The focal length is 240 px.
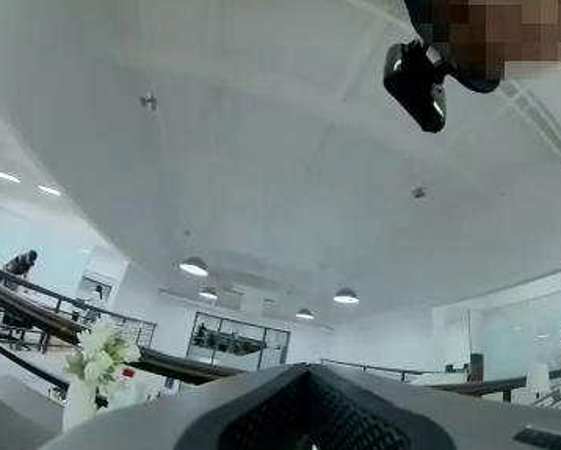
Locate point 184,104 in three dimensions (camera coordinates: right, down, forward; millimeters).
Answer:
(-1201, -1491, 2725)

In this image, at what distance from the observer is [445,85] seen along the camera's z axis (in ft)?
6.052

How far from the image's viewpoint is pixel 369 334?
5.238 metres

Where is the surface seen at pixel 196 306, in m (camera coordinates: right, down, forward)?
(-2.566, 2.416, 6.774)

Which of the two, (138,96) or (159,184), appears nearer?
(138,96)

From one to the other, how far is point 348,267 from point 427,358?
260.7 centimetres

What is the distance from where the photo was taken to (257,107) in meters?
2.636

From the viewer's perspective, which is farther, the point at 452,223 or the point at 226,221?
the point at 226,221

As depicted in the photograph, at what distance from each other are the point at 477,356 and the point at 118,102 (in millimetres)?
5832

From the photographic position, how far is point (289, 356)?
6195 millimetres

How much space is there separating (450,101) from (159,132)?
3624 mm

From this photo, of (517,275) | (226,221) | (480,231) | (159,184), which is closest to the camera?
(517,275)

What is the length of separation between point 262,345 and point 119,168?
568.5 centimetres

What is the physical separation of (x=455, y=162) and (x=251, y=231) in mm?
3789

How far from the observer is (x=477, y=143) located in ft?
7.257

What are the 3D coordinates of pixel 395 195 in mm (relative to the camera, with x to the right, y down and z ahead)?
(1712, -471, 3291)

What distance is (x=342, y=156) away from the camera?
296.8cm

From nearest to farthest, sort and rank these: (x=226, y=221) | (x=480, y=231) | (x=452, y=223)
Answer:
(x=480, y=231)
(x=452, y=223)
(x=226, y=221)

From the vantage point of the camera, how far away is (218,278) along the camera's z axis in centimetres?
665.0

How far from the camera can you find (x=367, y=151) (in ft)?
9.227

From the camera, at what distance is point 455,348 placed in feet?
12.521

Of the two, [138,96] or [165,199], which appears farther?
[165,199]

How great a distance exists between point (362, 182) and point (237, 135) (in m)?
1.840
